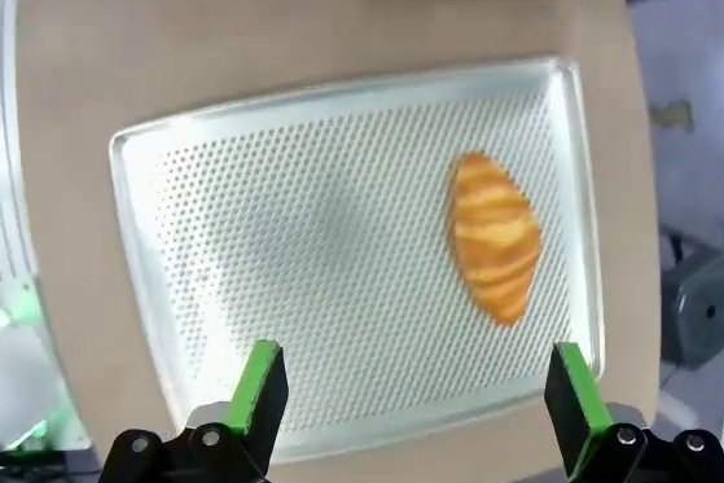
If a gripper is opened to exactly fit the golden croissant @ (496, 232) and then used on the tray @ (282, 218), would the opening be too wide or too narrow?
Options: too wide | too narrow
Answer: too narrow
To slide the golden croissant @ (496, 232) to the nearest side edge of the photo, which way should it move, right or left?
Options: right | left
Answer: right
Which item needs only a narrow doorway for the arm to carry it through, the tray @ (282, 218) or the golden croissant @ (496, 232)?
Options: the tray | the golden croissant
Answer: the golden croissant
